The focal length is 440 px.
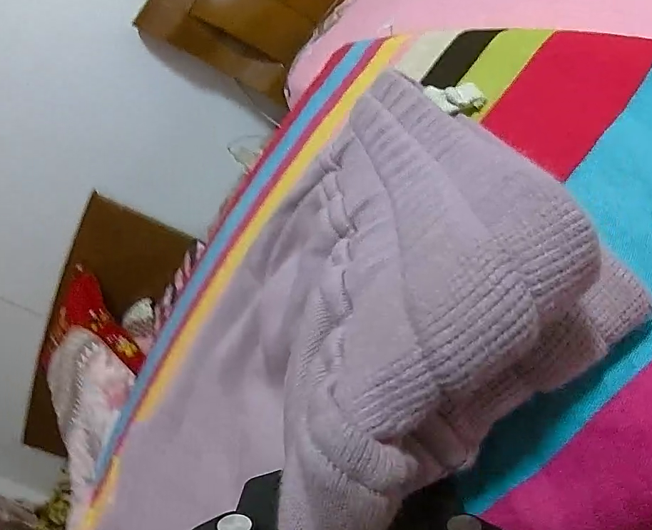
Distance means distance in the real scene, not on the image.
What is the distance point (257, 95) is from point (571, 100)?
1471 mm

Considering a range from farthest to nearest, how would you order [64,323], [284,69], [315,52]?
[64,323], [284,69], [315,52]

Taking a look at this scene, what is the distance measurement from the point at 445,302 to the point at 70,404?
1.72 meters

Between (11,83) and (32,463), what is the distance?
1989 mm

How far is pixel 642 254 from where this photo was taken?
0.09m

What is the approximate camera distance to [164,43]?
4.270ft

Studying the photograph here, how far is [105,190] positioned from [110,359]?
626 mm

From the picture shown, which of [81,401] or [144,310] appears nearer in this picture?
[81,401]

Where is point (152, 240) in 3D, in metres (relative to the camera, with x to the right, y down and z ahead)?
(-0.660, -0.111, 1.597)

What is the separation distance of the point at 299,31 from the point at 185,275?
2.989ft

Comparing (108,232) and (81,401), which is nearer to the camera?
(81,401)

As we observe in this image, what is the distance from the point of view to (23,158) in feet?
4.40

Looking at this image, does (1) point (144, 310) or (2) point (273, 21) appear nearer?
(2) point (273, 21)

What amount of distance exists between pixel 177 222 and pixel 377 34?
3.764 ft

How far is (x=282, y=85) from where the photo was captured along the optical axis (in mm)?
1282

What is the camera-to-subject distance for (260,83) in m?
1.29

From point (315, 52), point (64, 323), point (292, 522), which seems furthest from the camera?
point (64, 323)

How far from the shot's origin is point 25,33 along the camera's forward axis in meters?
1.14

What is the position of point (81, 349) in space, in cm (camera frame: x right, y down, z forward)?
(-83.9, 26.0, 132.4)

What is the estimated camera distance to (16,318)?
160.0 cm

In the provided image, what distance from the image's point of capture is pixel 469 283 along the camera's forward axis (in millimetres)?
75

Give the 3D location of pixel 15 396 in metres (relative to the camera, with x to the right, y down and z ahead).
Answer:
(-1.580, 0.585, 1.748)

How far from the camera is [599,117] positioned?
115 millimetres
